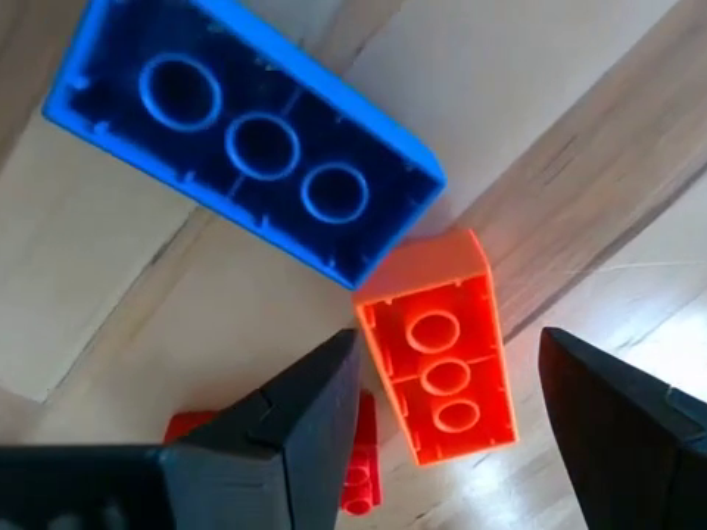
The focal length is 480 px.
If something moved straight from the lens to each object at the same pace, which trip, to the blue block at (x=189, y=90) or the red block at (x=363, y=477), would be slower?

the red block

Going to the red block at (x=363, y=477) after the blue block at (x=189, y=90), would the gripper head left or right?

right

After turning this image 90 degrees to the right, is the blue block at (x=189, y=90) in the bottom or top half?

top

